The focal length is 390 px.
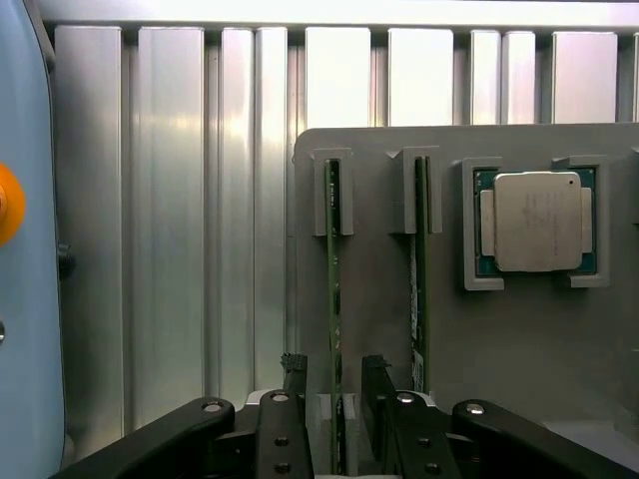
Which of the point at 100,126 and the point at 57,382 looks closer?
the point at 57,382

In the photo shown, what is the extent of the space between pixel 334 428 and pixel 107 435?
0.364 ft

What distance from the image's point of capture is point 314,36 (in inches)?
7.28

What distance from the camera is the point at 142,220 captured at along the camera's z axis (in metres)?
0.185

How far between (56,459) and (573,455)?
0.183 meters

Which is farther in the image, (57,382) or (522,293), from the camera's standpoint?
(522,293)

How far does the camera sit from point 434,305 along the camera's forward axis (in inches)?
7.14

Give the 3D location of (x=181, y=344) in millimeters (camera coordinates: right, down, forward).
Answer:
(-65, 48, 186)

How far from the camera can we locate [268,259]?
186mm

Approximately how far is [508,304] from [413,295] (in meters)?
0.048

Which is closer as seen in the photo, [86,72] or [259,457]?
[259,457]

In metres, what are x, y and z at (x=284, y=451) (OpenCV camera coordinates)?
(-0.007, 0.042, 0.079)

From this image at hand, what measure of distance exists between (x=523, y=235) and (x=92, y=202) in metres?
0.196

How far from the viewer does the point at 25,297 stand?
0.492ft

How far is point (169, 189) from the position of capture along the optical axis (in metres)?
0.185

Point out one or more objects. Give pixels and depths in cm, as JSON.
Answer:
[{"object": "ram", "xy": [335, 288], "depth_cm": 16.8}]

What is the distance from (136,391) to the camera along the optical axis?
0.186 m

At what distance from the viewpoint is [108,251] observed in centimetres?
18.4
